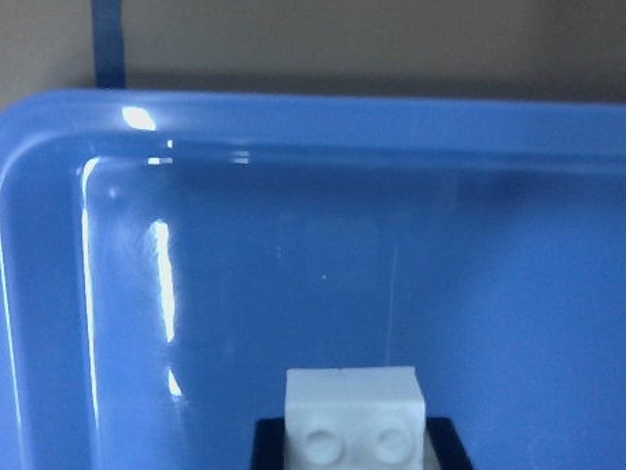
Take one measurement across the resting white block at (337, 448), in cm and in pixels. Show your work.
True size ~ 3.0 cm
Edge pixels: (286, 448), (422, 448)
Apparent size = 422 - 286 = 136 px
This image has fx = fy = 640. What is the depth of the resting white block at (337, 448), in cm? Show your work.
Depth = focal length * true size / apparent size = 640 * 3.0 / 136 = 14.1 cm
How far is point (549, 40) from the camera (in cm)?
19.9
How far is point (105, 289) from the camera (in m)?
0.23
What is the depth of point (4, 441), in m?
0.21
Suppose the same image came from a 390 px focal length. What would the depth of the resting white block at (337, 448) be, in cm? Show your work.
Depth = focal length * true size / apparent size = 390 * 3.0 / 136 = 8.6 cm
